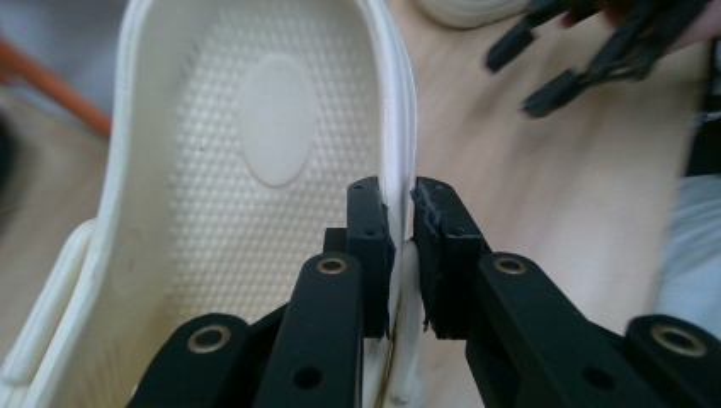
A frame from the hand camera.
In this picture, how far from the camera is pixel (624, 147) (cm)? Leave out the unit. 32.0
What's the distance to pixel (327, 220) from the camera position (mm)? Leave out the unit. 158
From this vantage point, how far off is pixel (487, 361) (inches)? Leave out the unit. 2.8
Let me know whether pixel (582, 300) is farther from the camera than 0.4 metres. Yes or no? no
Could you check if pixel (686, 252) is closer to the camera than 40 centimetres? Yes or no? yes
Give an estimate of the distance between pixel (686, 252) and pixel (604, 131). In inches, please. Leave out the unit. 4.6
